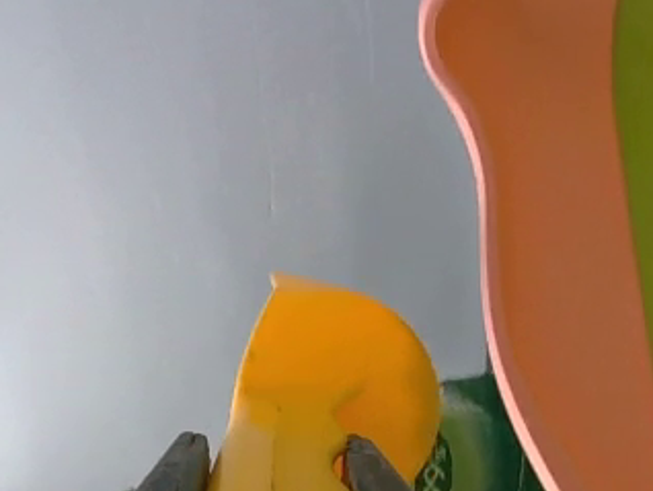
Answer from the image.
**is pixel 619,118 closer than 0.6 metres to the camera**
Yes

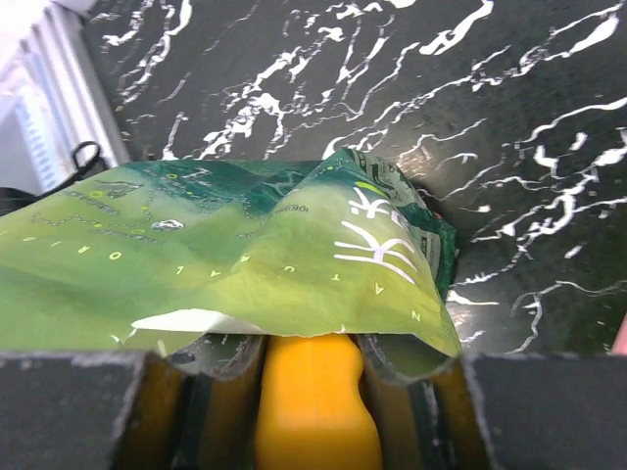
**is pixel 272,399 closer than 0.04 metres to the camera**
No

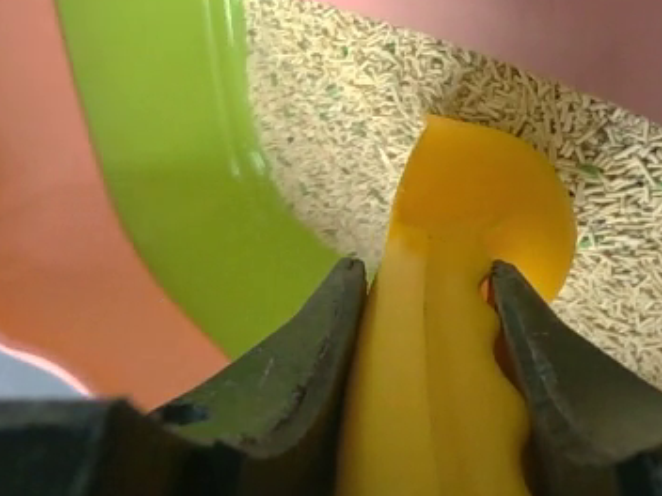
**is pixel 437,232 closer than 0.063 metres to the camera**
No

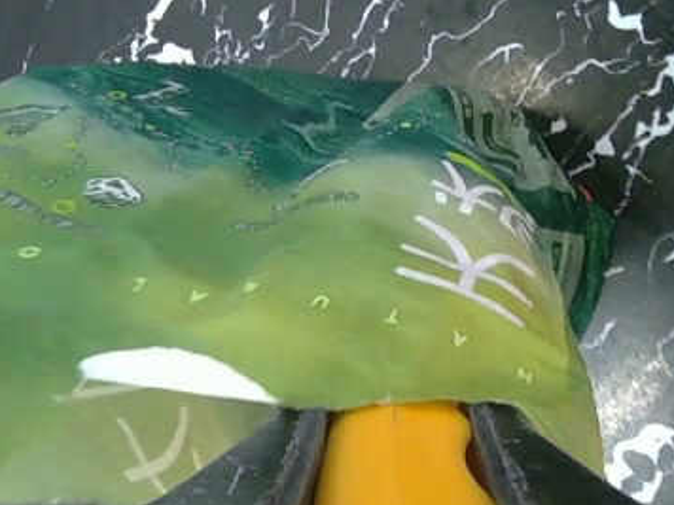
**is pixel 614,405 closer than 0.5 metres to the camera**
Yes

